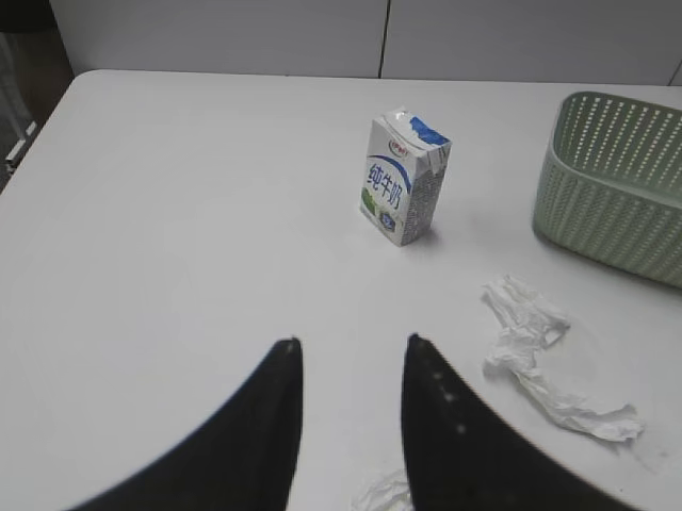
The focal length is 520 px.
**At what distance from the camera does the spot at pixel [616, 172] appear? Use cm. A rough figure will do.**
~55 cm

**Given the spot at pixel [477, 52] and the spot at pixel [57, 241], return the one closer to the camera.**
the spot at pixel [57, 241]

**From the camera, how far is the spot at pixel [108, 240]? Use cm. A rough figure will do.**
~48 cm

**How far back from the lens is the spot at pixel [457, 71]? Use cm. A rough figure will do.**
~73 cm

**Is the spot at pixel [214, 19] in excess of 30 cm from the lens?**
yes

